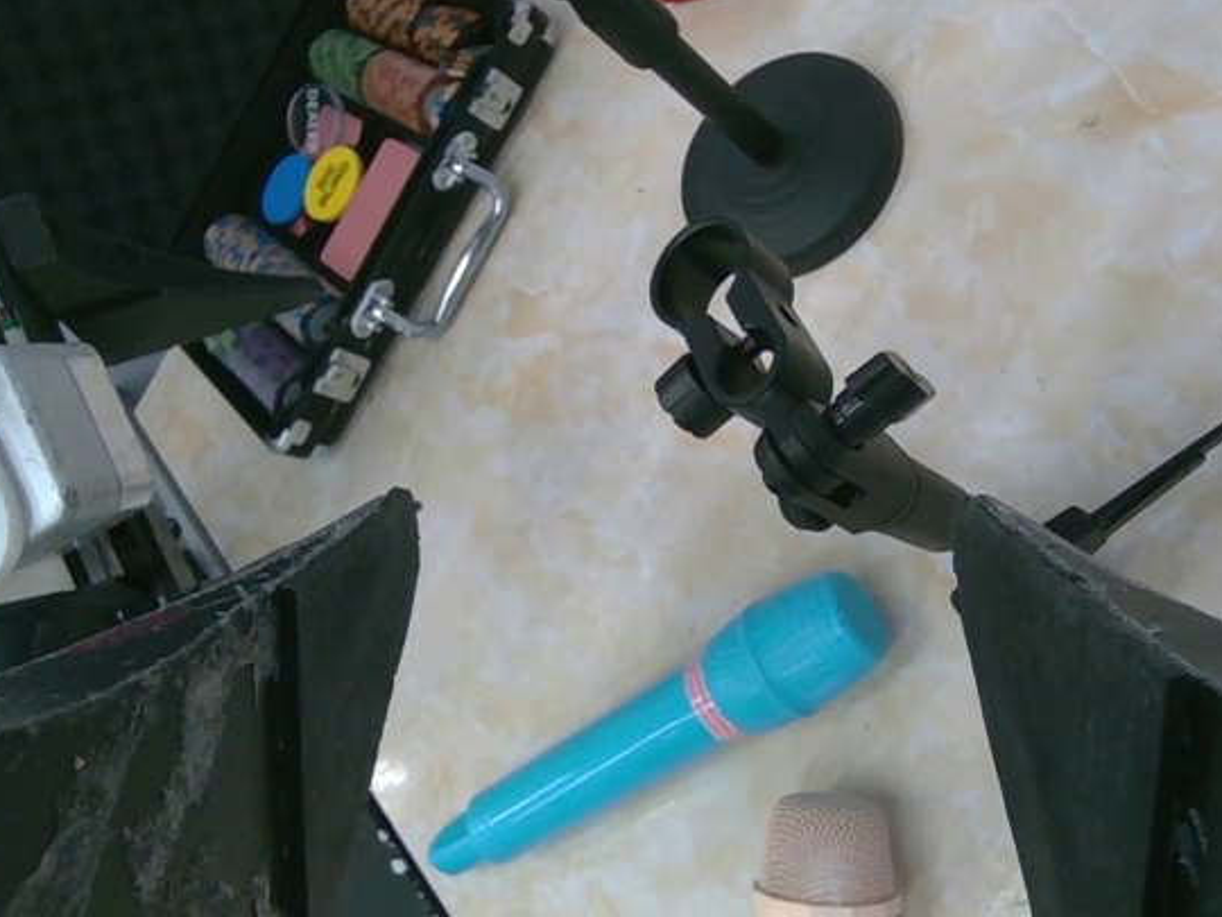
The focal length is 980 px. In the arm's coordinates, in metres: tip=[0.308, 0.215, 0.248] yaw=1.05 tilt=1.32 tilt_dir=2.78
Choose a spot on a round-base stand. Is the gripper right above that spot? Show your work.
Round-base stand: pixel (795, 159)
Going straight down, the gripper lands at: (1061, 669)
Gap right in the image ≈ -0.079 m
Gap up in the image ≈ 0.221 m
Image right, in the arm's axes = (cos(yaw), sin(yaw)) = (cos(1.05), sin(1.05)) = (0.498, 0.867)
Image up, in the arm's axes = (-sin(yaw), cos(yaw)) = (-0.867, 0.498)
Move = gap right × image right + gap up × image up = -0.079 × (0.498, 0.867) + 0.221 × (-0.867, 0.498) = (-0.231, 0.042) m
Goal = tip + move = (0.308, 0.215) + (-0.231, 0.042) = (0.077, 0.257) m
Length of the move = √((-0.231)² + 0.042²) = 0.235 m
Lined up (within 0.02 m)? 0.235 ≥ 0.02, so no
